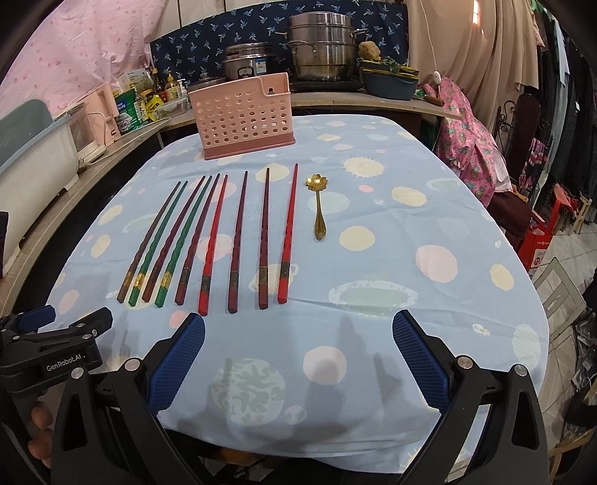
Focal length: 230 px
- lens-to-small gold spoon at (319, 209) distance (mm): 265
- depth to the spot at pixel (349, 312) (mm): 172
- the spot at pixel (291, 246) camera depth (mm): 228
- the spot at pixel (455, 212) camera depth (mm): 242
